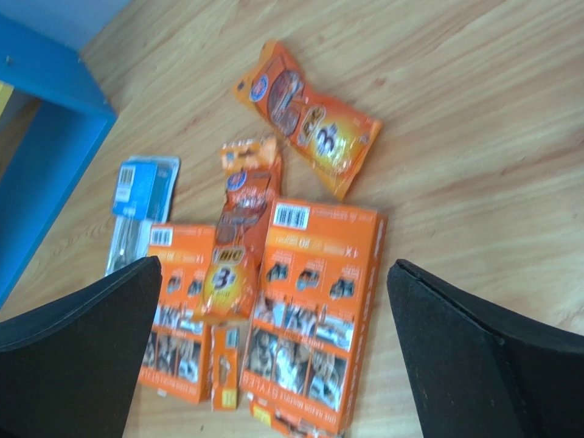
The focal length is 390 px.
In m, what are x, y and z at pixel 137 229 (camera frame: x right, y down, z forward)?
(-0.195, 0.013, 0.487)

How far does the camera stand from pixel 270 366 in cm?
33.6

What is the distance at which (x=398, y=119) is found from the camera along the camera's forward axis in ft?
1.090

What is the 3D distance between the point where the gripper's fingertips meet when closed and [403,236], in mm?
193

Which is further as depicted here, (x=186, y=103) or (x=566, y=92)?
(x=186, y=103)

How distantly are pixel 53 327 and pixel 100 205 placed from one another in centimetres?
52.4

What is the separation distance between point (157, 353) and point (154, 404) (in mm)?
76

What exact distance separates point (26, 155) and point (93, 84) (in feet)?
0.705

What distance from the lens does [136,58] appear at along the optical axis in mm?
550

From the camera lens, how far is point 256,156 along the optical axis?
0.389 metres

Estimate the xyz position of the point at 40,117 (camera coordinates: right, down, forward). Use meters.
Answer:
(-0.445, -0.180, 0.668)

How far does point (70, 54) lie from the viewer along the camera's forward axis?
60.8cm

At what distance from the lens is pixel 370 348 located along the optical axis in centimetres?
31.9

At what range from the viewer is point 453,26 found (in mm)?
318

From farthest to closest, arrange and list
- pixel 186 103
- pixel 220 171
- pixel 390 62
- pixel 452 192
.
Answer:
pixel 186 103 > pixel 220 171 > pixel 390 62 > pixel 452 192

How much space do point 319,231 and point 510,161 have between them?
149mm

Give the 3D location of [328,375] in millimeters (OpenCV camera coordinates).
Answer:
(28, 122, 307)

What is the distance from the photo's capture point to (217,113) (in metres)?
0.447

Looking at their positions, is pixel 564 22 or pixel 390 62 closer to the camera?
pixel 564 22

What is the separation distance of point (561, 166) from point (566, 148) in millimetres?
12

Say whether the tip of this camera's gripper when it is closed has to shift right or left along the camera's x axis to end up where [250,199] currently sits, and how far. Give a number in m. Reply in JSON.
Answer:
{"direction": "left", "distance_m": 0.032}

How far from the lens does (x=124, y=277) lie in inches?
4.61

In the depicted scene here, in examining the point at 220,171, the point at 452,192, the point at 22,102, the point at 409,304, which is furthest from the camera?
the point at 22,102

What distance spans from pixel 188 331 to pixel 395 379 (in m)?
0.204

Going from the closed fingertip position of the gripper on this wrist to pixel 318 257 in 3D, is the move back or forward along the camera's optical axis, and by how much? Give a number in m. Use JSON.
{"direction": "forward", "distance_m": 0.177}

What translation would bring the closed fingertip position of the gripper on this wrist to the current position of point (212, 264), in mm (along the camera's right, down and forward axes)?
(-69, 27, 223)

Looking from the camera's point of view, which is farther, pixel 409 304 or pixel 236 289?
pixel 236 289
